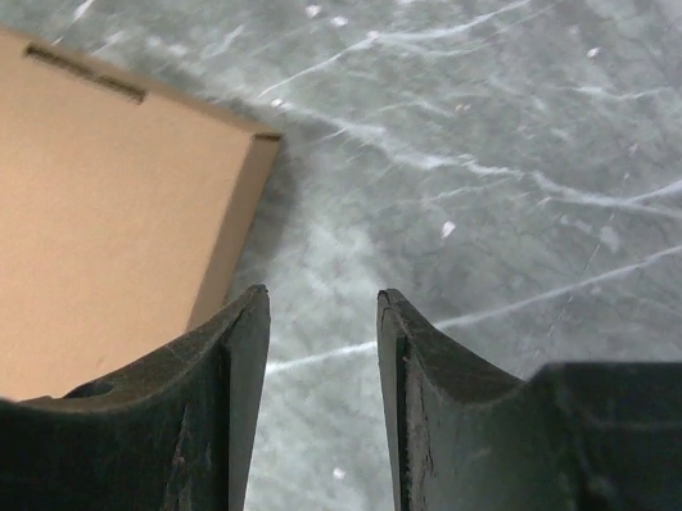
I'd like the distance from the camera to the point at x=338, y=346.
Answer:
0.198 m or so.
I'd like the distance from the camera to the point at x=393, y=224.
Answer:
0.186 m or so.
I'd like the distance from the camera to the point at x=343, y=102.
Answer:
0.183 m or so.
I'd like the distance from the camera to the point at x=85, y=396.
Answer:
0.072 m or so.
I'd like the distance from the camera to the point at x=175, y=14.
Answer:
0.191 m or so.
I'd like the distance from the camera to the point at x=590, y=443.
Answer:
0.032 m or so.
